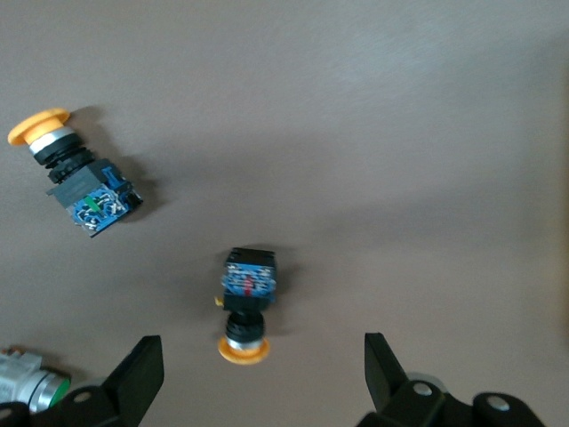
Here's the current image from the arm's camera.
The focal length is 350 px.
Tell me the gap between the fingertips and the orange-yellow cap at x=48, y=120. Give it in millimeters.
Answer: 187 millimetres
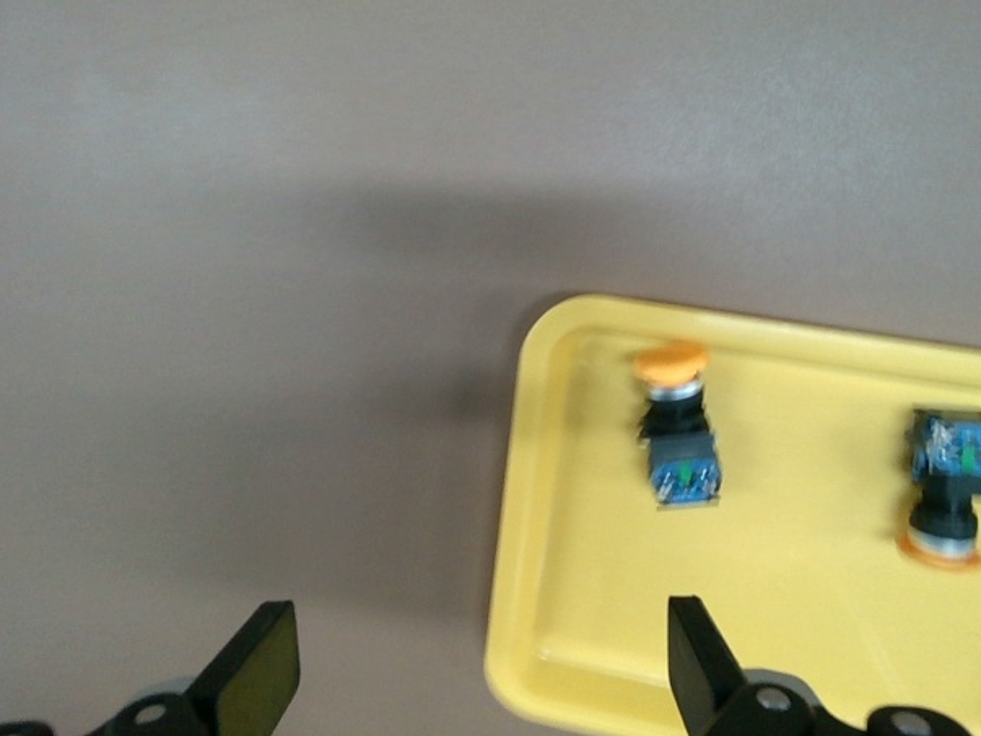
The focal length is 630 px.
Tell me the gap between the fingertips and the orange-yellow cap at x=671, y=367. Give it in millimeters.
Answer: 179 millimetres
